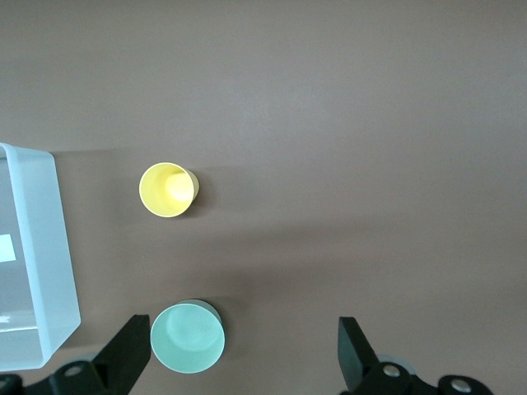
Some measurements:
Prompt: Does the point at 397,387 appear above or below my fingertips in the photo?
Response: below

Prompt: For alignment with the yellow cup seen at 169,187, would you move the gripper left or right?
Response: left

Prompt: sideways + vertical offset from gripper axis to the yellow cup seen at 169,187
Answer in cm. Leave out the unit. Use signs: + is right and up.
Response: -14.4, 5.4

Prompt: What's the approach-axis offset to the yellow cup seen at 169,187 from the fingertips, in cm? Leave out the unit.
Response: 34.9

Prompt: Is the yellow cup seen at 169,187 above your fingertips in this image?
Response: yes

